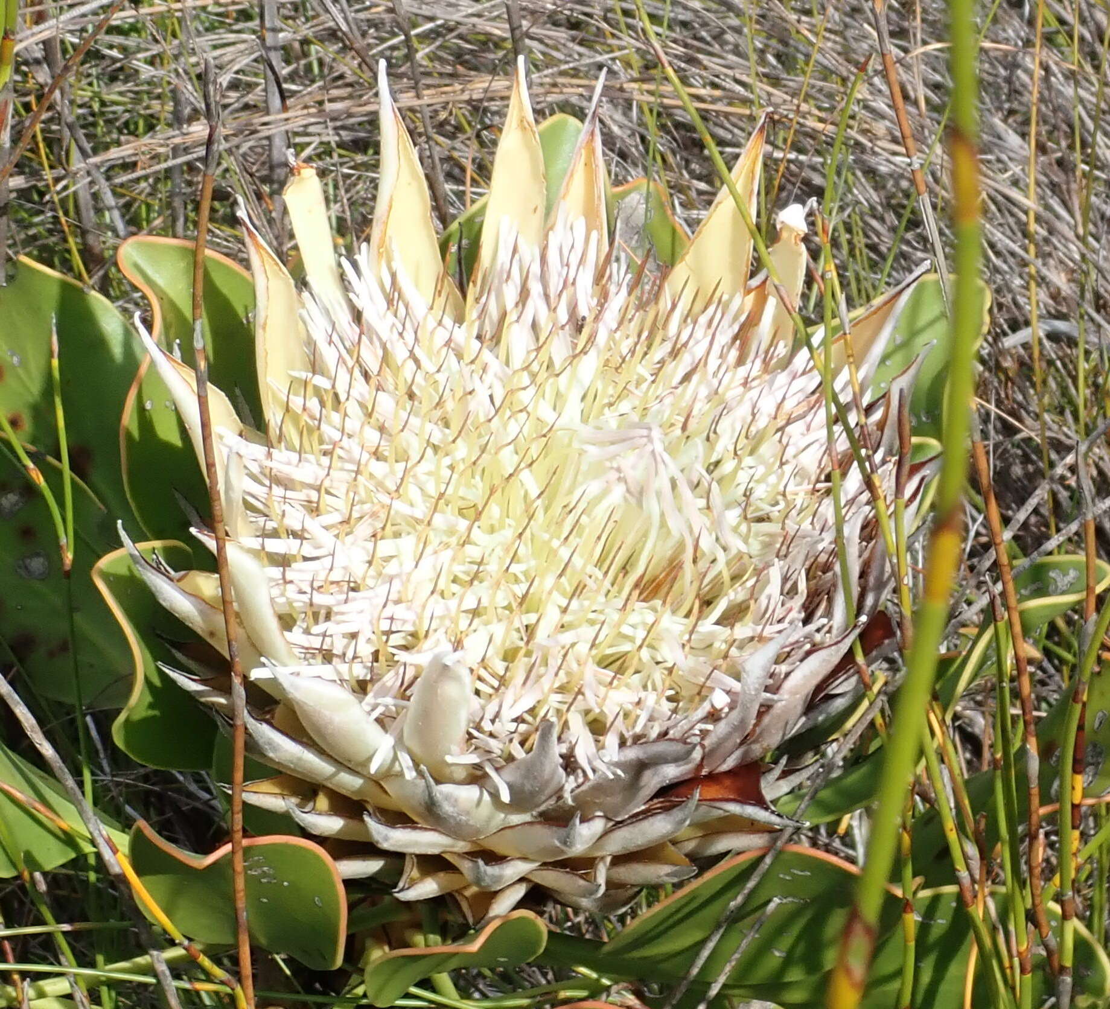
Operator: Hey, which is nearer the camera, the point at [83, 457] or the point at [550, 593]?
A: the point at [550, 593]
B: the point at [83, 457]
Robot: A
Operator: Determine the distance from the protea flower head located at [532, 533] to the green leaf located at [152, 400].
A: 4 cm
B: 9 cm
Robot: B
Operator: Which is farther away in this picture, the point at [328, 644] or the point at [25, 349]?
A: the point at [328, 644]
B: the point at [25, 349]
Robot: B
